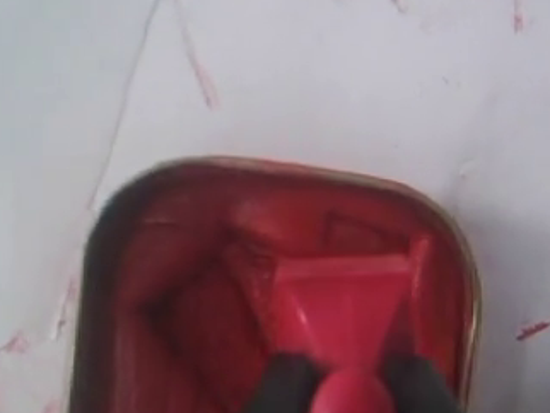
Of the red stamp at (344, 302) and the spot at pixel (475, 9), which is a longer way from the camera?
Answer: the spot at pixel (475, 9)
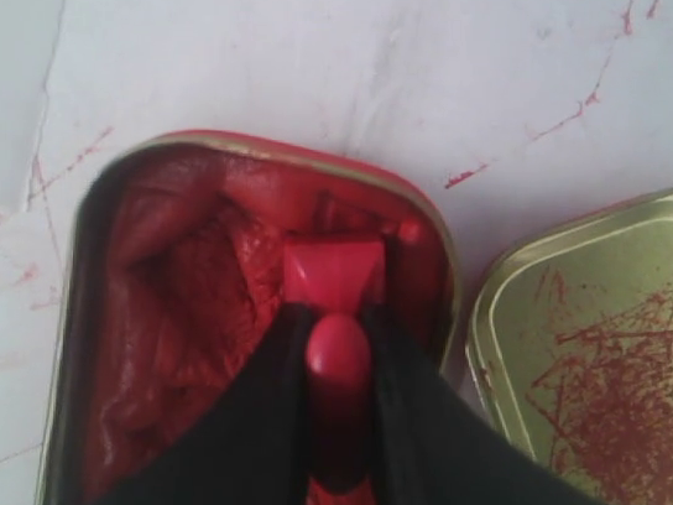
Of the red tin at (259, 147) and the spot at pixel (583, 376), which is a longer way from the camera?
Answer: the spot at pixel (583, 376)
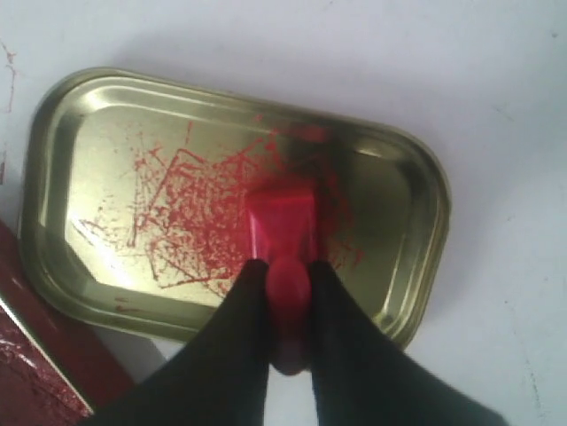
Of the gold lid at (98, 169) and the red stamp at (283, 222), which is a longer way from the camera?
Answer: the gold lid
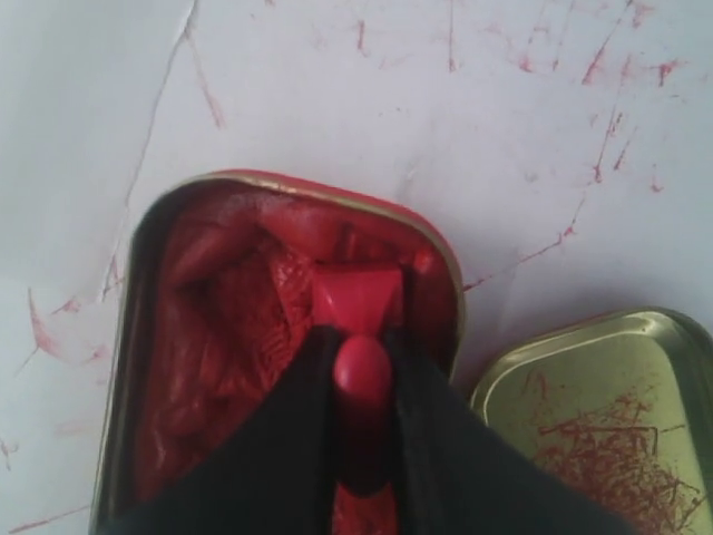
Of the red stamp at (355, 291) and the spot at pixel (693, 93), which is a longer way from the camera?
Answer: the spot at pixel (693, 93)
